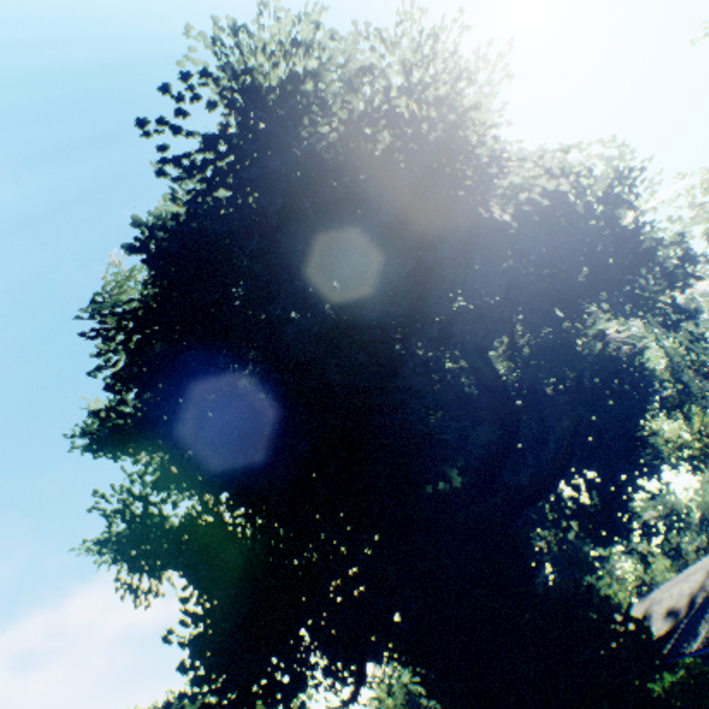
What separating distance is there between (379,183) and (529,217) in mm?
8972

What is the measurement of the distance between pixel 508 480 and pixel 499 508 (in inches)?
46.7

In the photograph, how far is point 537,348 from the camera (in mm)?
23961

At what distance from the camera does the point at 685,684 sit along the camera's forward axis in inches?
1073

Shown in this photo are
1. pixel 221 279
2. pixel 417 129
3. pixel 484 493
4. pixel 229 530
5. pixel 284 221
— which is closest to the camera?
pixel 417 129

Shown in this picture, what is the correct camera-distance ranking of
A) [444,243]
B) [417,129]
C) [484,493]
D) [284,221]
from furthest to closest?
[484,493] → [444,243] → [284,221] → [417,129]

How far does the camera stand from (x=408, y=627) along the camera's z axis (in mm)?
17931

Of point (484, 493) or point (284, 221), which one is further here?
point (484, 493)

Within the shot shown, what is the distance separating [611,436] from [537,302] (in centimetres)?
747

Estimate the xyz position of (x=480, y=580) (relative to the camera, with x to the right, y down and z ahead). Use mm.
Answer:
(4067, 7458, 19160)

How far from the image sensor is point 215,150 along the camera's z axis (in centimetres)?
1408

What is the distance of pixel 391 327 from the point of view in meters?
19.5

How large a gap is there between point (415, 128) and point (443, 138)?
191 centimetres

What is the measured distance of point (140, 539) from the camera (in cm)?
2381

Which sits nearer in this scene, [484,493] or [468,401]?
[484,493]

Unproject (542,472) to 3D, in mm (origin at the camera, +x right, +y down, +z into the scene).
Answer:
(6811, 4303, 21433)

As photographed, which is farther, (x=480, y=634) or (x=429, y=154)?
(x=480, y=634)

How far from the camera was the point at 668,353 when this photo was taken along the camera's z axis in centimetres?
2070

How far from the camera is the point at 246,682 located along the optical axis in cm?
2137

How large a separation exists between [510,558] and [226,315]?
1213 centimetres

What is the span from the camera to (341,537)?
2006 cm

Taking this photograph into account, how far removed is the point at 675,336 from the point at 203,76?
18.1 meters

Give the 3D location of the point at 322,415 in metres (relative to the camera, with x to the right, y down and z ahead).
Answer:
(-1.23, 2.16, 19.83)
